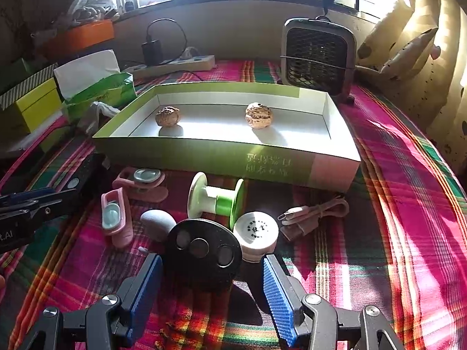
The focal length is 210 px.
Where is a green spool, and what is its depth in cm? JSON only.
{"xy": [216, 202], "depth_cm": 13.0}
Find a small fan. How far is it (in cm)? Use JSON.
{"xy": [318, 58], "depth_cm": 22.3}
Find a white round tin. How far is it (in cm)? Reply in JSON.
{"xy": [256, 230], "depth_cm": 12.0}
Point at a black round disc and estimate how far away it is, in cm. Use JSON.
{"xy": [202, 254], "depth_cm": 11.3}
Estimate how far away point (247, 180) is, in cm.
17.1
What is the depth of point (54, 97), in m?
0.41
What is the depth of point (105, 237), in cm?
14.9
